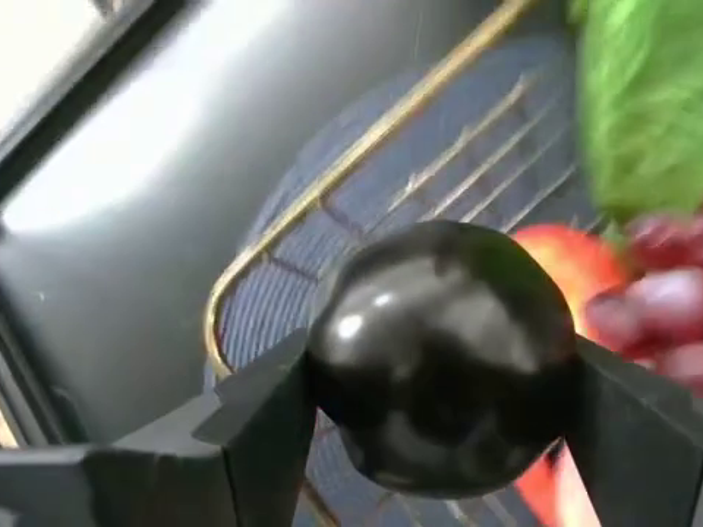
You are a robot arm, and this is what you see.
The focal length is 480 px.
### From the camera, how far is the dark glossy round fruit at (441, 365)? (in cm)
7.9 cm.

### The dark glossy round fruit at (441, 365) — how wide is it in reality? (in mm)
48 mm.

